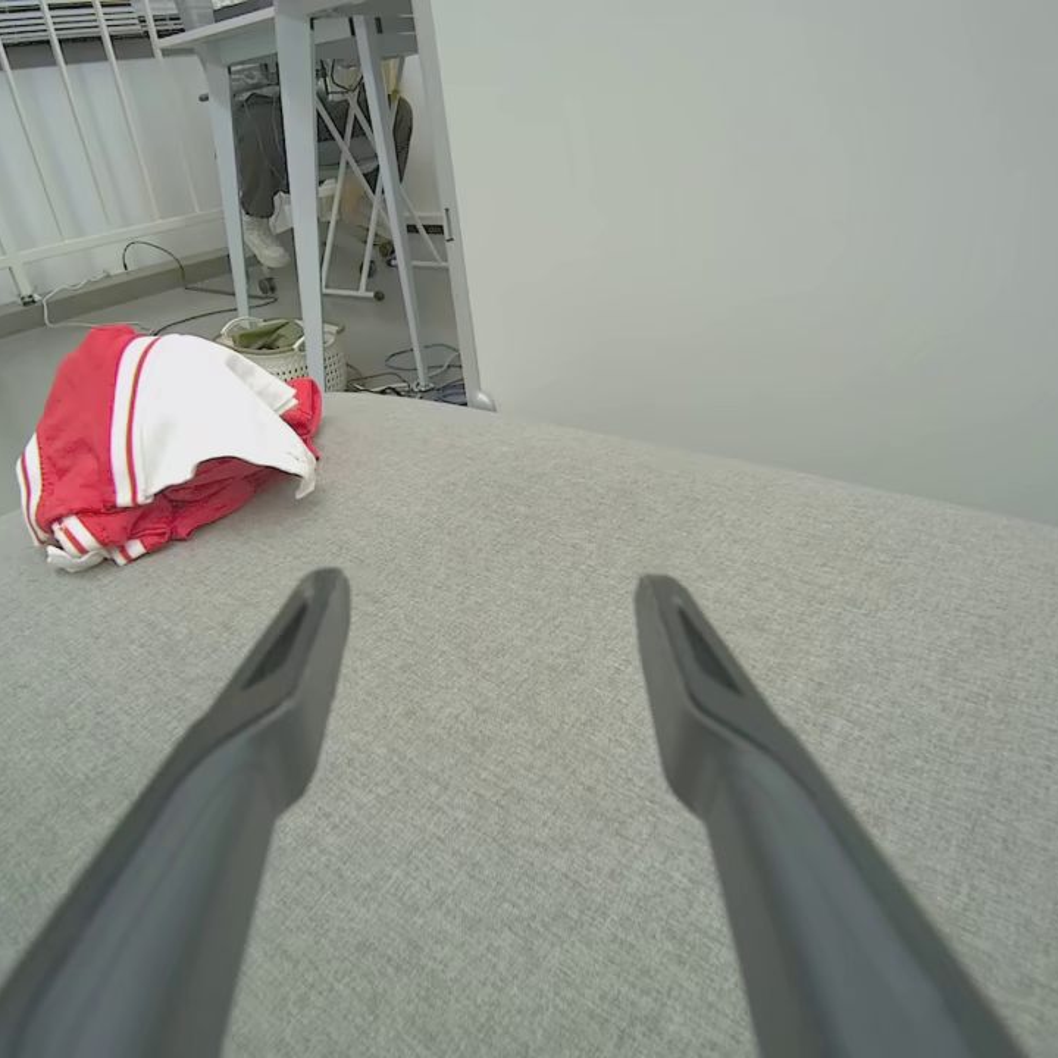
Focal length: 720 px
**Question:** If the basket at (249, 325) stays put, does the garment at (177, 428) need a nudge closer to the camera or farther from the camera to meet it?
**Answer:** farther

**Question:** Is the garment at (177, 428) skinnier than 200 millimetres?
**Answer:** Yes.

